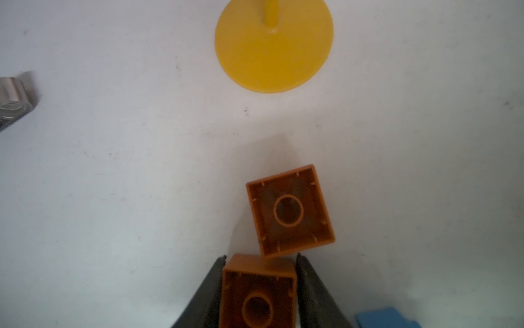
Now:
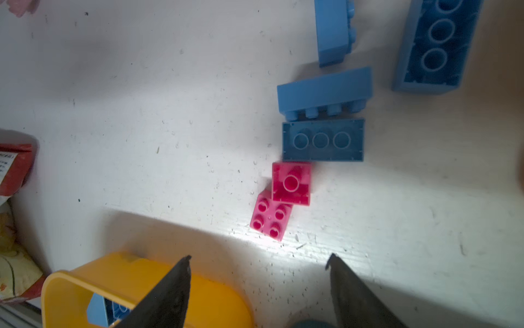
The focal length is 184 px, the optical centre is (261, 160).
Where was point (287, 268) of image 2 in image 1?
out of view
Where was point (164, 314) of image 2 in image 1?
on the gripper
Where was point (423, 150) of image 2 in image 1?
out of view
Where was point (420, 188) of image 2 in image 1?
out of view
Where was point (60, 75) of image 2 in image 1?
out of view
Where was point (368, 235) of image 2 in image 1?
out of view
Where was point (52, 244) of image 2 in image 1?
out of view
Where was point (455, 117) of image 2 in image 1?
out of view
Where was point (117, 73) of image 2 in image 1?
out of view
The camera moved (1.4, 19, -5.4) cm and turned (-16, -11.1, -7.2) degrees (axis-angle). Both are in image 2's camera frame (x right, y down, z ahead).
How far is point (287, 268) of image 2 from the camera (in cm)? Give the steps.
Match in image 1: out of view, so can't triangulate
Depth ~ 18.3 cm
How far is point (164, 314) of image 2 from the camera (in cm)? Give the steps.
Match in image 1: it moves with the camera, so can't triangulate
Depth ~ 7.0 cm
